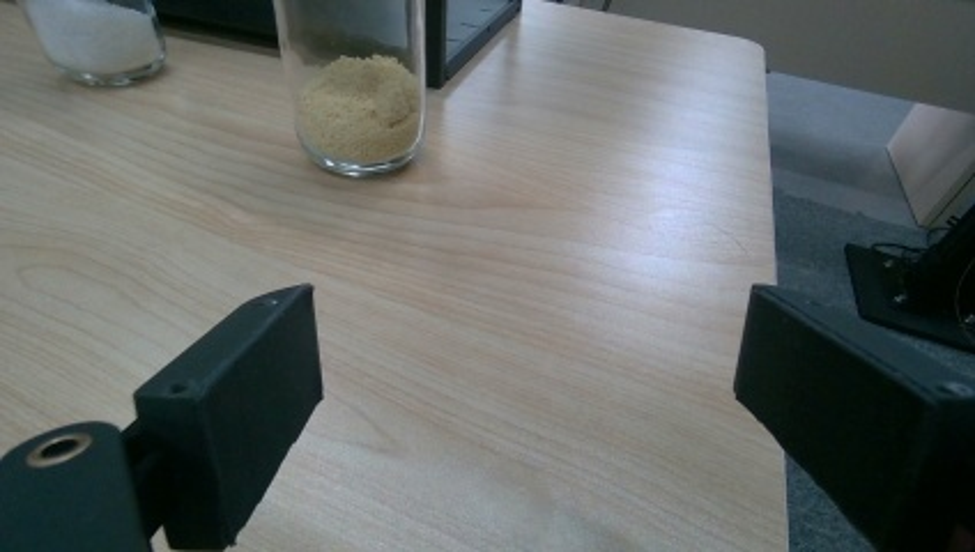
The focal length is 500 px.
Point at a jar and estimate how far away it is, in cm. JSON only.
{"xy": [350, 40], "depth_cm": 19.0}
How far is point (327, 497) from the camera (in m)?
0.125
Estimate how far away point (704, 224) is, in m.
0.227
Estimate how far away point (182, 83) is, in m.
0.294
